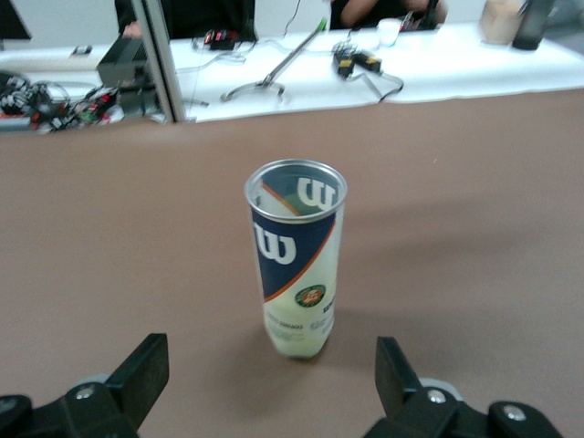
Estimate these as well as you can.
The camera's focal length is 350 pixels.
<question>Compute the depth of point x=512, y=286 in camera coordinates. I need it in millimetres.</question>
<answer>439 millimetres</answer>
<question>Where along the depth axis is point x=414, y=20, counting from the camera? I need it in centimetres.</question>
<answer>147.6 centimetres</answer>
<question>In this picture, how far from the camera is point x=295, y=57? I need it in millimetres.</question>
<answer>1131 millimetres</answer>
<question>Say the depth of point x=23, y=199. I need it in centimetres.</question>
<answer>59.7 centimetres</answer>
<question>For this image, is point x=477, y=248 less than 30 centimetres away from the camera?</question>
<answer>No</answer>
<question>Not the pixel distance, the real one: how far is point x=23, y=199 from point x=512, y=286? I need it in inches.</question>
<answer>29.9 inches</answer>
